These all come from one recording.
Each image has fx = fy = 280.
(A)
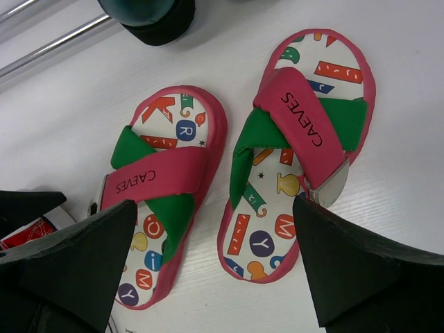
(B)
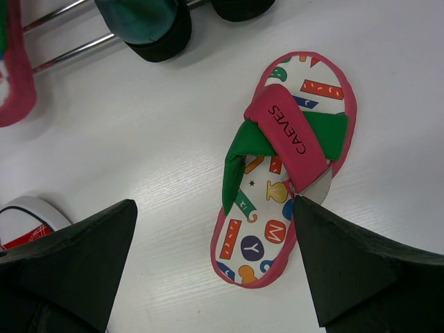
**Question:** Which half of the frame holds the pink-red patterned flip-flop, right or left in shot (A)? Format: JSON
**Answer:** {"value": "right"}

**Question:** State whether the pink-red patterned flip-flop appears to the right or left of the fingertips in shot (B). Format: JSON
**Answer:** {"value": "right"}

